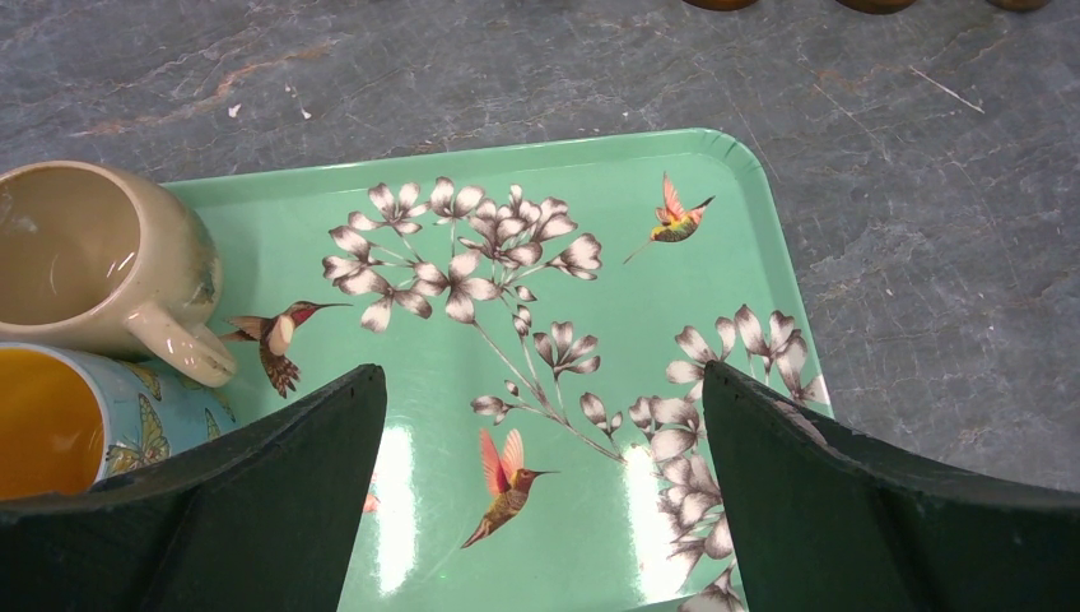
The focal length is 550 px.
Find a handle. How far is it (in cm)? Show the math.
Position in the image: (192, 351)
Edges: (168, 363), (193, 326)
Size in pixels = √((193 − 168)² + (363 − 326)²) = 45 px
Real size ≈ 2.0 cm
Distance from the camera = focal length × real size ÷ size in pixels = 550 × 2.0 ÷ 45 = 24.4 cm
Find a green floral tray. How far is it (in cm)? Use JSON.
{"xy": [541, 343], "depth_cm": 35.0}
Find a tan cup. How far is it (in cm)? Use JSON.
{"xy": [110, 264], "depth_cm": 32.2}
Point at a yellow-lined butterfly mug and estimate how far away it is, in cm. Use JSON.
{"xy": [140, 407], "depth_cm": 23.0}
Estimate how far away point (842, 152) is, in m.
0.41
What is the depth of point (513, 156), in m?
0.37
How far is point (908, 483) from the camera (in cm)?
7.1
